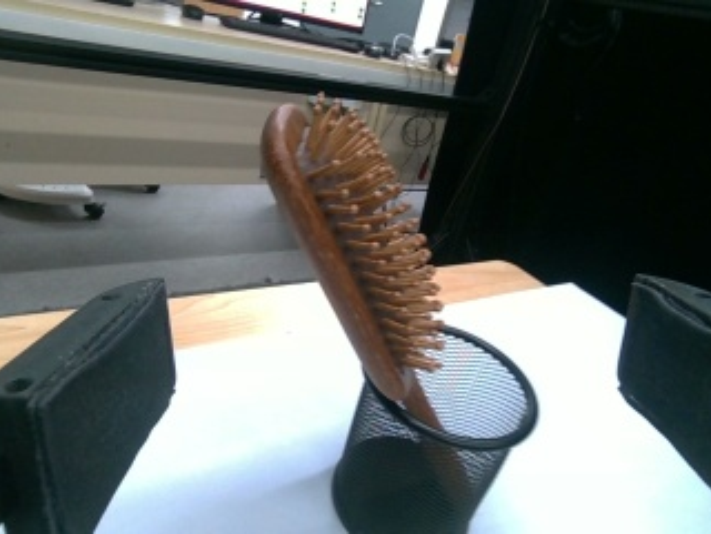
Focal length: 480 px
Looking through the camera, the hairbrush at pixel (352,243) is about 16.9 centimetres away.
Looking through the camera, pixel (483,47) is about 133.3 centimetres away.
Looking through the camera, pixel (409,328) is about 18.8 centimetres away.
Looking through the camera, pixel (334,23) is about 164.8 centimetres away.
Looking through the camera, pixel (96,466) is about 6.6 centimetres away.
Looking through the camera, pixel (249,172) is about 147.1 centimetres away.
